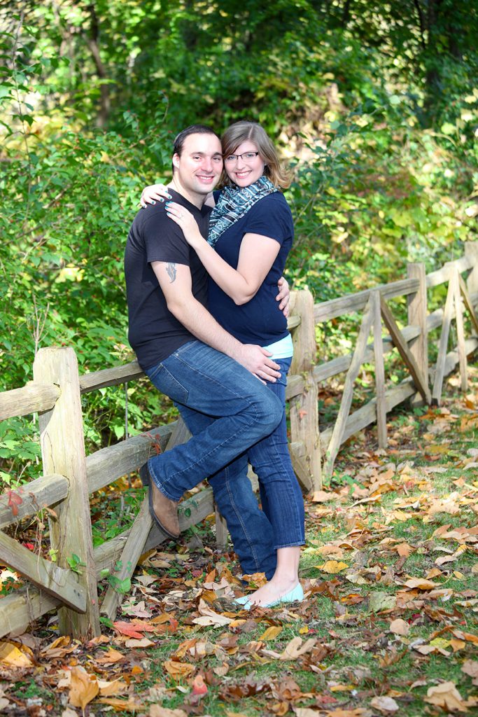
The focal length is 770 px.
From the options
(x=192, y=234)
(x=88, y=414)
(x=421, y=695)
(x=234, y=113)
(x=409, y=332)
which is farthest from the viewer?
(x=234, y=113)

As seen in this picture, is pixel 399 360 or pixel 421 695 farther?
pixel 399 360

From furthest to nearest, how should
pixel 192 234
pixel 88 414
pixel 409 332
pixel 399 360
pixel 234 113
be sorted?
1. pixel 234 113
2. pixel 399 360
3. pixel 409 332
4. pixel 88 414
5. pixel 192 234

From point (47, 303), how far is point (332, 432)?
2250mm

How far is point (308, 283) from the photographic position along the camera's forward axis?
6.82 meters

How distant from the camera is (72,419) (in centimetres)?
311

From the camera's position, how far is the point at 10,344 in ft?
14.3

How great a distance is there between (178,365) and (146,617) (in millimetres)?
1184

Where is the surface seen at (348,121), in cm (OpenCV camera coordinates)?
(97, -211, 688)

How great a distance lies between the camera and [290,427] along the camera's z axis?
596 centimetres

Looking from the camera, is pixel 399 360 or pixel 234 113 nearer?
pixel 399 360

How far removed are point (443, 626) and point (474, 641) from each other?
0.22m

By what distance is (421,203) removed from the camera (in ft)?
33.0

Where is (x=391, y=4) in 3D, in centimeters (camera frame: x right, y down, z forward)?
(242, -560, 1223)

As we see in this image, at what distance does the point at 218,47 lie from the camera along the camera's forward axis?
11258 mm

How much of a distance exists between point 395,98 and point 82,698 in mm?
7472

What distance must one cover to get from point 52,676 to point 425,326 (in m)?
5.37

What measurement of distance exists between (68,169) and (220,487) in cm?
286

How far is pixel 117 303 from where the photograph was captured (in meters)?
6.09

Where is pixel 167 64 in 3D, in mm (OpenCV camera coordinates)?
(-1042, -4287, 11273)

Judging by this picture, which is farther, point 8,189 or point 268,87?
point 268,87

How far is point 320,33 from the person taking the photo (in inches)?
427

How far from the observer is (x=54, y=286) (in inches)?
253
